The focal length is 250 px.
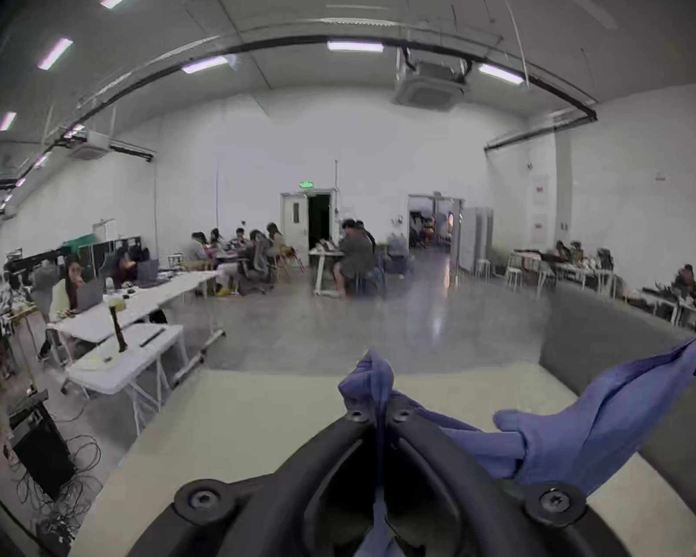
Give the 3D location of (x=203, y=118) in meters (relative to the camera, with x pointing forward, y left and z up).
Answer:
(5.885, 4.538, 4.878)

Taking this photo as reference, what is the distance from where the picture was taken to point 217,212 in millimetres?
6580

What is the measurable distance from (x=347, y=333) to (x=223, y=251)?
9.803 ft

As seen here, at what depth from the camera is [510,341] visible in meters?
2.59

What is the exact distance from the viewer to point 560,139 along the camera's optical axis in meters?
4.85

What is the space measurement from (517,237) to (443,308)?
5372 mm

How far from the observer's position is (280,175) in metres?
6.45

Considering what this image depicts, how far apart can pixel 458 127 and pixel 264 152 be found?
5700mm

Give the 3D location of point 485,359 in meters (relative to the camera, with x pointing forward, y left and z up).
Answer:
(2.256, -1.430, -0.854)

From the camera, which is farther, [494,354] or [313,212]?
[313,212]

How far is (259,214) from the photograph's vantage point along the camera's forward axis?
665.9cm

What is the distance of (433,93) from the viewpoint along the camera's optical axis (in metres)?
2.97

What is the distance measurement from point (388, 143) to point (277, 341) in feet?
19.84

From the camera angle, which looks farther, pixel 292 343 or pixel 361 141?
pixel 361 141

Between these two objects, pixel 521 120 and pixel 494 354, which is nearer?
pixel 494 354

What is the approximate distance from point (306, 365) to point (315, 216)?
5.16 meters

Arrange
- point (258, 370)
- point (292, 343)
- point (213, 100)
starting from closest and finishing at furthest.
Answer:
point (258, 370), point (292, 343), point (213, 100)

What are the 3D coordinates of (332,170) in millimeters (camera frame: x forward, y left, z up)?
(6463, 480, 2955)

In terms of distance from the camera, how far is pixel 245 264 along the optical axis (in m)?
4.21

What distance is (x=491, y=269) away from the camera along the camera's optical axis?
6105 mm

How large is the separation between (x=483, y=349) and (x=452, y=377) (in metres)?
1.69

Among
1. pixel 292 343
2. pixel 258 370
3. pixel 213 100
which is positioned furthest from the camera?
pixel 213 100

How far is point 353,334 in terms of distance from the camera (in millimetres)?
2939
